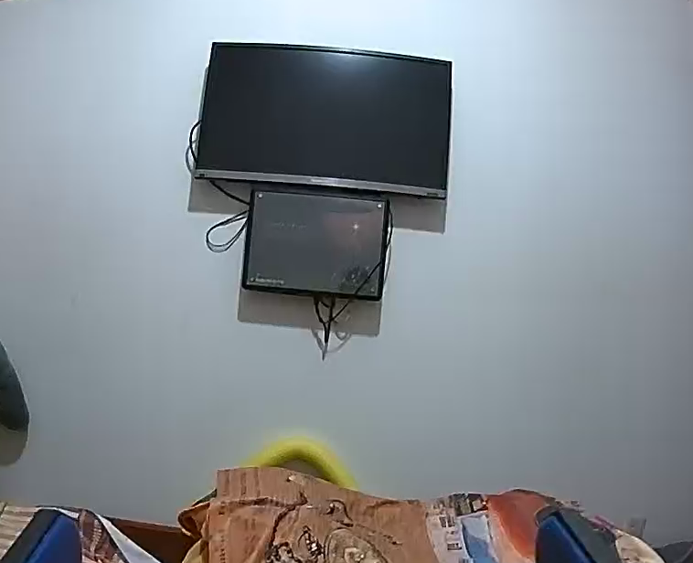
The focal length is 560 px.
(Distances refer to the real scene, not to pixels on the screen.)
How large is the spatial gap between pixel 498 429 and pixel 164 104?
145.1 centimetres

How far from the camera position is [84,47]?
1641 mm

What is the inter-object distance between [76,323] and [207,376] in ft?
1.48

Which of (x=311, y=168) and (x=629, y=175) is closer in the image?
(x=311, y=168)

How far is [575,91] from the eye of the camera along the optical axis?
171.8 centimetres

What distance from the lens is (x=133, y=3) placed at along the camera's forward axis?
5.429 feet

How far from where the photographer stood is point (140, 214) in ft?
5.33

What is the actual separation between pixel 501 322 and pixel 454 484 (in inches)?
20.63

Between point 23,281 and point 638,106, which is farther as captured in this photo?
point 638,106

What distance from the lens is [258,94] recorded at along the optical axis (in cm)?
158.6

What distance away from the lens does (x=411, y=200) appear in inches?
65.66

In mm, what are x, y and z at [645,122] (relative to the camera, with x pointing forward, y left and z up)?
(1730, -1047, 587)

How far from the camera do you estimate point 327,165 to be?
1584 millimetres

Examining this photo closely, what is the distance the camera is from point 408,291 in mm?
1657

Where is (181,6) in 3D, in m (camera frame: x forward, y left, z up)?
(1.660, 0.525, 0.933)

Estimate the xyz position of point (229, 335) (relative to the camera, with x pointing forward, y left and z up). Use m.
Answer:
(1.626, 0.343, -0.157)

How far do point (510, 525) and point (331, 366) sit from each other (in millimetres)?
810

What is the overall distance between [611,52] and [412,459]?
156.5 cm

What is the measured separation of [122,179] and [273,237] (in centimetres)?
52.8

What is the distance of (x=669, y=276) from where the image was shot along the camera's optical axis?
5.603ft

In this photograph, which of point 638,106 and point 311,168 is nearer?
point 311,168
